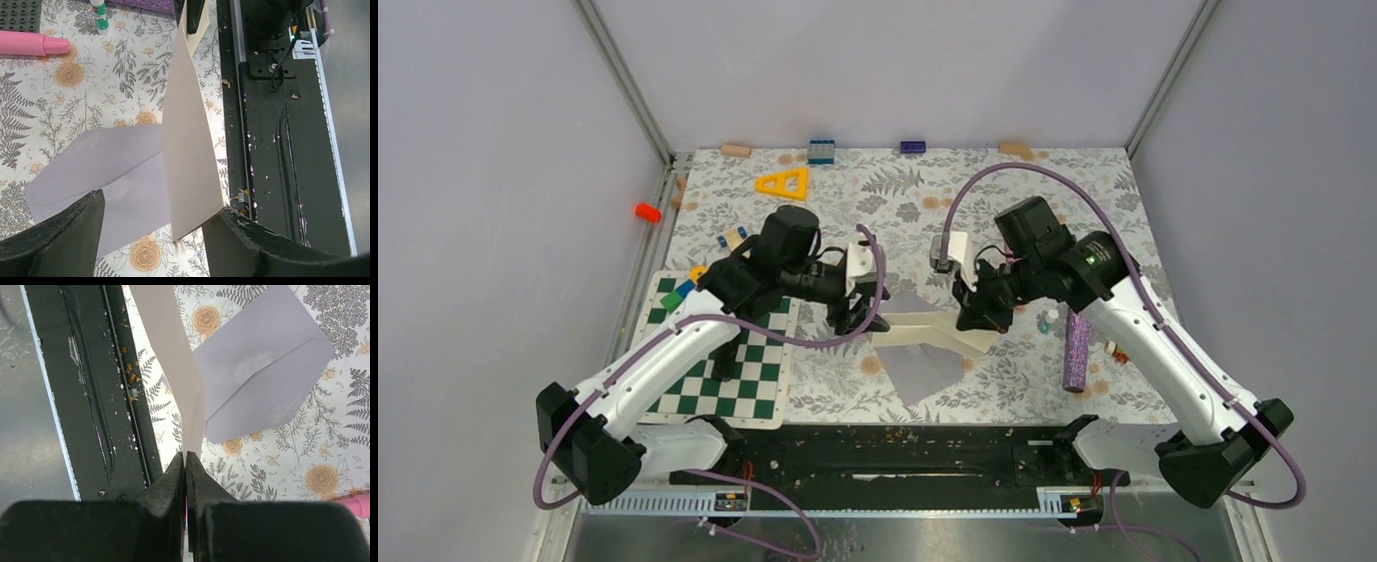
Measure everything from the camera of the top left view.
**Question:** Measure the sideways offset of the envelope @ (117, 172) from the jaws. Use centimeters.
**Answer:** Probably 4.8 cm to the left.

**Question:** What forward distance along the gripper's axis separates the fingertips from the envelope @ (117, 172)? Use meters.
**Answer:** About 0.162 m.

